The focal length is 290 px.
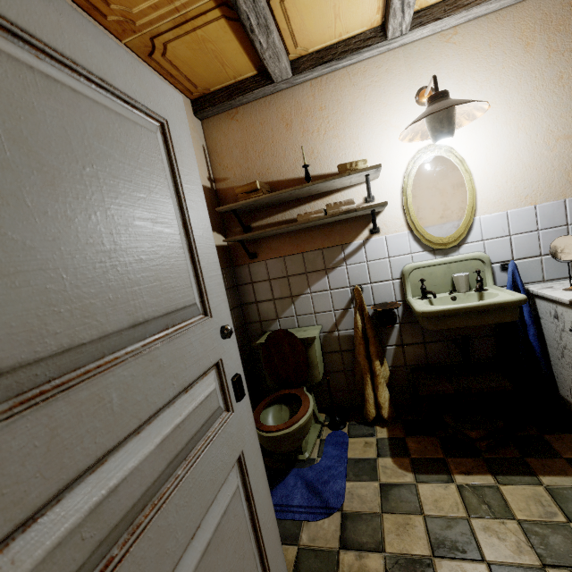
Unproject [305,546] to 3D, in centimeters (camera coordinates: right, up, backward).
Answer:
(10, -132, -145)

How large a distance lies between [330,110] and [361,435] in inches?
101

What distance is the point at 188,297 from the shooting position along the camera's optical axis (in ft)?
3.01

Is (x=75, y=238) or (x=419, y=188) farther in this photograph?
(x=419, y=188)

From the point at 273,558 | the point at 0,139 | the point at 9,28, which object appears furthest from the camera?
the point at 273,558

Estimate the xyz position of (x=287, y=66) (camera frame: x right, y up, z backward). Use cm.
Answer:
(1, 161, -210)

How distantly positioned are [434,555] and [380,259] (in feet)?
5.87

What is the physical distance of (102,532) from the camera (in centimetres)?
54

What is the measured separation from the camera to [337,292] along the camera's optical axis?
2.48m

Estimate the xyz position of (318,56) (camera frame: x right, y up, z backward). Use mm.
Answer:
(246, 1728, -2156)

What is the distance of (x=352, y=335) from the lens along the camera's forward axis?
2502 millimetres

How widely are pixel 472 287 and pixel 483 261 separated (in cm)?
21

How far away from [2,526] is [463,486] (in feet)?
6.56

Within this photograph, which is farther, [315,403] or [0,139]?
[315,403]

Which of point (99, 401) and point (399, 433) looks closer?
point (99, 401)

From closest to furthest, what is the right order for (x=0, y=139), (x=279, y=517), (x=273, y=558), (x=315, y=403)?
1. (x=0, y=139)
2. (x=273, y=558)
3. (x=279, y=517)
4. (x=315, y=403)

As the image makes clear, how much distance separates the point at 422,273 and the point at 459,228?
414 millimetres

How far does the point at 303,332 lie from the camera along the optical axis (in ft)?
8.02

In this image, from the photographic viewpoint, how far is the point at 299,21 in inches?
73.2

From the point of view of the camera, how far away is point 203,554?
79 cm

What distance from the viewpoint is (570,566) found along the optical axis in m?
1.16

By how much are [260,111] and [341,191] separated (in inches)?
38.5

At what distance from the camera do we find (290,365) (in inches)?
91.4
